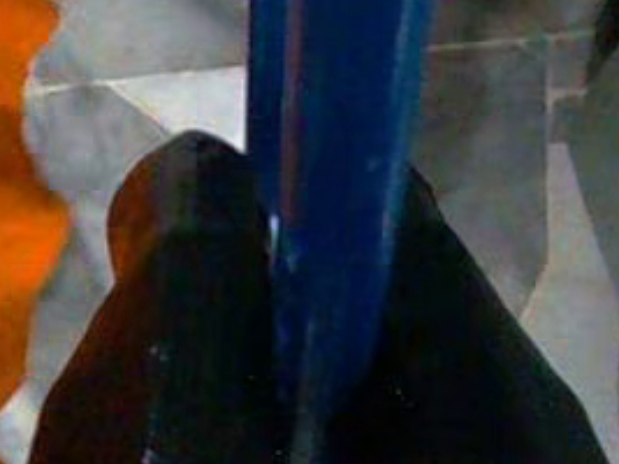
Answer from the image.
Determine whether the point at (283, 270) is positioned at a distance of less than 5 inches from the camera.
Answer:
yes
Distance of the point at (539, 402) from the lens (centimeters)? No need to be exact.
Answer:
The point at (539, 402) sits about 7 centimeters away.
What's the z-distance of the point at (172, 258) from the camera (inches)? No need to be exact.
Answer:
About 3 inches from the camera.
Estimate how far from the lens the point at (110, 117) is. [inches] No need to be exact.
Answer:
It's roughly 30 inches from the lens.
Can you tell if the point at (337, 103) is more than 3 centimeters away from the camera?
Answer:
yes
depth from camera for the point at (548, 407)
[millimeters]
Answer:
Looks like 65 millimeters.
